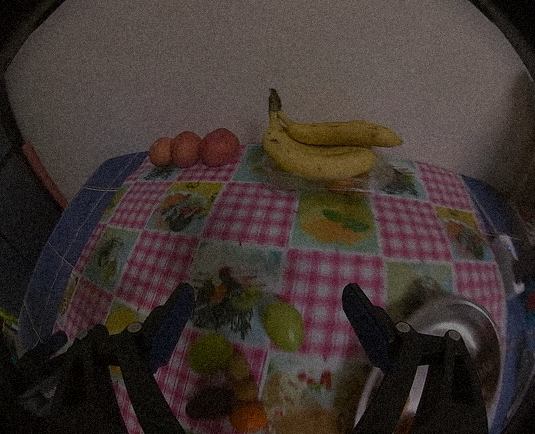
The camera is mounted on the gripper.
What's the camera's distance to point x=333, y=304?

Roughly 21.1cm from the viewpoint.

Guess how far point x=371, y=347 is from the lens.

Its depth is about 7.1cm.

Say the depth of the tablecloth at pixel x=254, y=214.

About 29.8cm.

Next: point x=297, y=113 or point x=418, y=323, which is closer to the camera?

Point x=418, y=323 is nearer.

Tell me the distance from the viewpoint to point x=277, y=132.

The camera is 26.8cm from point x=277, y=132.

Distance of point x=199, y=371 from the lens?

16.3cm, roughly.

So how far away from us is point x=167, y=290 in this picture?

It's roughly 24.5cm from the lens.

